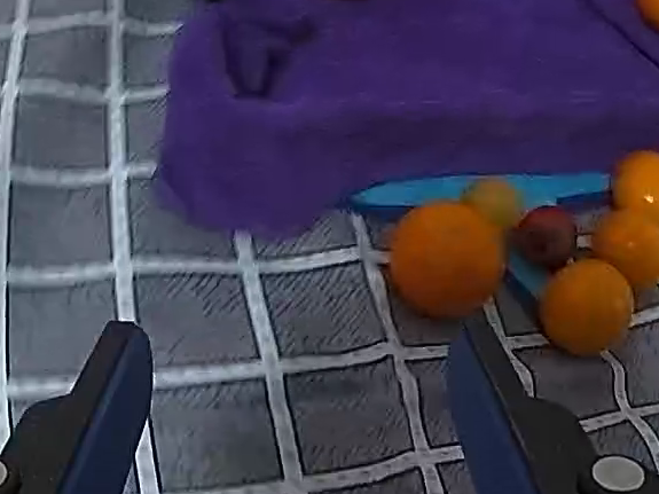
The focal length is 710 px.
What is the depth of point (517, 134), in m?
0.263
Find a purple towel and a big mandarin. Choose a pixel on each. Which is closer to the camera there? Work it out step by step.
Purple towel: pixel (500, 49), depth ≈ 32.4 cm
Big mandarin: pixel (442, 245), depth ≈ 22.4 cm
Comparison: 22.4 < 32.4
Answer: big mandarin
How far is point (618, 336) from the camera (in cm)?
22.6
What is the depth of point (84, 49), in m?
0.279
